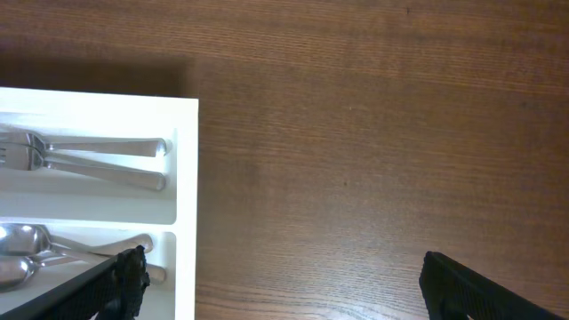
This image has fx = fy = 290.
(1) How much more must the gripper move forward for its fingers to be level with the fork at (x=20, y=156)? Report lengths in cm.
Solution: approximately 20.1 cm
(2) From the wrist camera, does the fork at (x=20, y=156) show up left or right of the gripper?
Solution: left
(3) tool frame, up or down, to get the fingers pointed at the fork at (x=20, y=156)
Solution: down
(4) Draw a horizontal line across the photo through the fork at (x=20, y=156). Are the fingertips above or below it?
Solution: below
